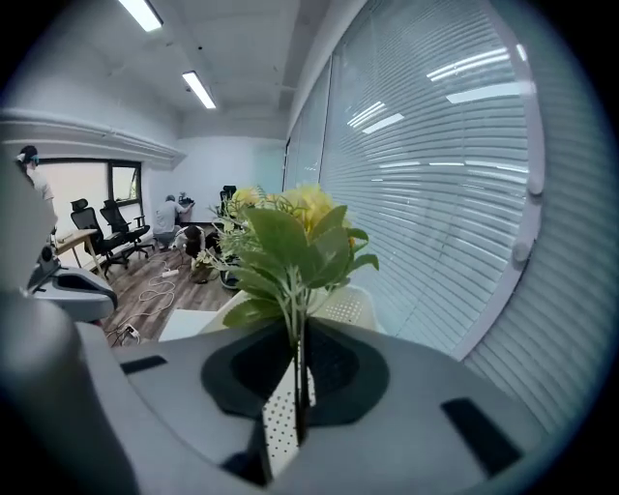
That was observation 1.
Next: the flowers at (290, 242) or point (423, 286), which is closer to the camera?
the flowers at (290, 242)
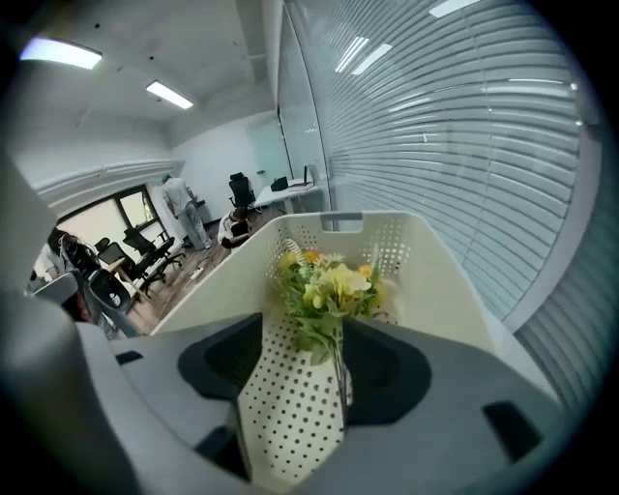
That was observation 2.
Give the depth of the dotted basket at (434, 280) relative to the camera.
approx. 12.1 cm
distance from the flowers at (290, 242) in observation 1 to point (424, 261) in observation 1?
approx. 37.7 cm
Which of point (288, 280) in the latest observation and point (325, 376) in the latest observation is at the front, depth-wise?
point (325, 376) in the latest observation
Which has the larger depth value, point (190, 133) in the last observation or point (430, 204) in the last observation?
point (190, 133) in the last observation
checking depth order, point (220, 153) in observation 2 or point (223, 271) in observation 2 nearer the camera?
point (223, 271) in observation 2
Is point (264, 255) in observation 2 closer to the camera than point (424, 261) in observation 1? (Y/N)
Y
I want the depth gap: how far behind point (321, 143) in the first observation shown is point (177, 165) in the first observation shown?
approx. 198.2 cm
